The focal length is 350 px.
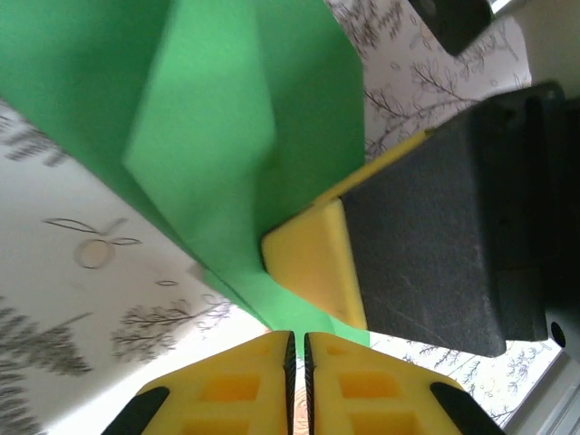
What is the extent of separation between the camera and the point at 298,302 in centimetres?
13.2

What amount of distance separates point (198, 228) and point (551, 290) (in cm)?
9.7

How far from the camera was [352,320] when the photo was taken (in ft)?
0.303

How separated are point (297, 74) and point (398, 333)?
0.297ft

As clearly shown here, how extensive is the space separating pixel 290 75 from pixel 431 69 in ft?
0.256

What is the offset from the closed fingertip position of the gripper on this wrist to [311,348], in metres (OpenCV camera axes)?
(0.002, -0.005, -0.016)

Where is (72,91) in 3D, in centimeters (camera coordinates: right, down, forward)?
(-5.6, -3.2, 8.9)

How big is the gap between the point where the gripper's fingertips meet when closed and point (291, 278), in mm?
22

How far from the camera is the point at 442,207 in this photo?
3.16 inches

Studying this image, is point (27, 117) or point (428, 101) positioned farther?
point (428, 101)

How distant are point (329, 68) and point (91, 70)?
7.9cm

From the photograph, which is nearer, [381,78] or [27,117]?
[27,117]

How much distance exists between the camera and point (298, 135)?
0.126 m

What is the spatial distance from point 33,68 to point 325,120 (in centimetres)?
8.9

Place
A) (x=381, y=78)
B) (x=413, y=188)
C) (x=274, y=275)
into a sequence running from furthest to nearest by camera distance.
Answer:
(x=381, y=78)
(x=274, y=275)
(x=413, y=188)

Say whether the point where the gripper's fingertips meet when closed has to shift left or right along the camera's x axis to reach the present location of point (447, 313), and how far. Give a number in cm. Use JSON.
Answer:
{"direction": "right", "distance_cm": 3.6}

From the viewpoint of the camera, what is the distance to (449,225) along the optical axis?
0.081 m

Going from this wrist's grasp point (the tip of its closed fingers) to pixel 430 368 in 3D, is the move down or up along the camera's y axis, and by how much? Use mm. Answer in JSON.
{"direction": "down", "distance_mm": 42}

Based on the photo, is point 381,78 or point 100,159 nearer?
point 100,159

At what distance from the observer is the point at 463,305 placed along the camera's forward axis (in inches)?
3.29

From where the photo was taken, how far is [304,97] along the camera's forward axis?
0.414 feet

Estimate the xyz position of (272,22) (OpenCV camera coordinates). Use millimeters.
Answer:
(-7, -65, 117)

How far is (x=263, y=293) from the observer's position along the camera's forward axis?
4.84 inches

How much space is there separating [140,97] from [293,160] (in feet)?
0.174

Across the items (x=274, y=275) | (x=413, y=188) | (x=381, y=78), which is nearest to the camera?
(x=413, y=188)

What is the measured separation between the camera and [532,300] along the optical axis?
8.8cm

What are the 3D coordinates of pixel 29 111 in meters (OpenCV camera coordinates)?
(-0.064, -0.026, 0.085)
